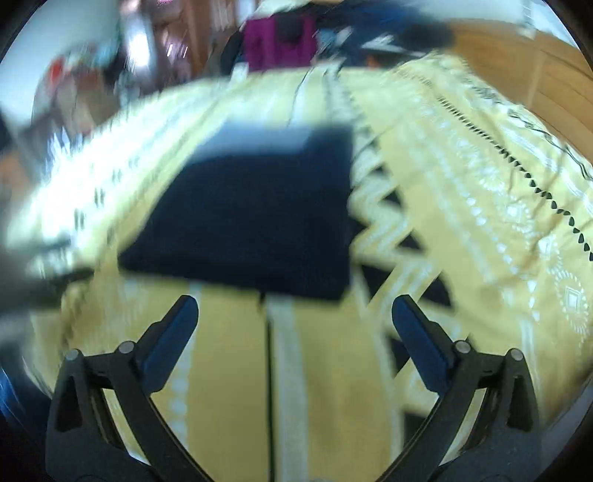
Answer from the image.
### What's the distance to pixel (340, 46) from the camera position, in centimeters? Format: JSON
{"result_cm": 109}

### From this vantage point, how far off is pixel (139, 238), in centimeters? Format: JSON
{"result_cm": 23}

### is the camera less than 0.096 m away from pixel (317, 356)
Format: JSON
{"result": false}

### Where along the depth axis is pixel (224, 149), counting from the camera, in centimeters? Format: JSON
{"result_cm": 34}

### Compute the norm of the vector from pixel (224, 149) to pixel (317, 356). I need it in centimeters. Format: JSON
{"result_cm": 33}

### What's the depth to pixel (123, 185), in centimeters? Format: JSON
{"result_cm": 34}

